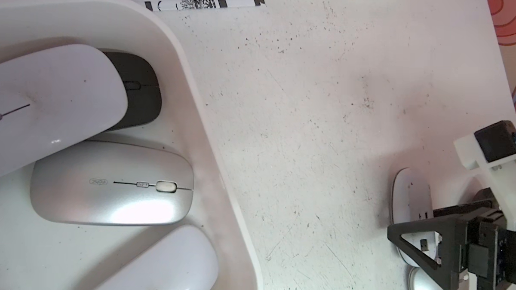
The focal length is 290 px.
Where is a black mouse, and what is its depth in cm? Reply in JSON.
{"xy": [133, 67], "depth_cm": 23.1}
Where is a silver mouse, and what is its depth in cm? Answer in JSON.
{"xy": [102, 182], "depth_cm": 20.7}
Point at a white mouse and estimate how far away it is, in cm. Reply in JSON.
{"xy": [33, 105], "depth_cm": 18.1}
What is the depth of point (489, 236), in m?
0.256
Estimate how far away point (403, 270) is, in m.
0.357
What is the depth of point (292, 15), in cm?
33.7
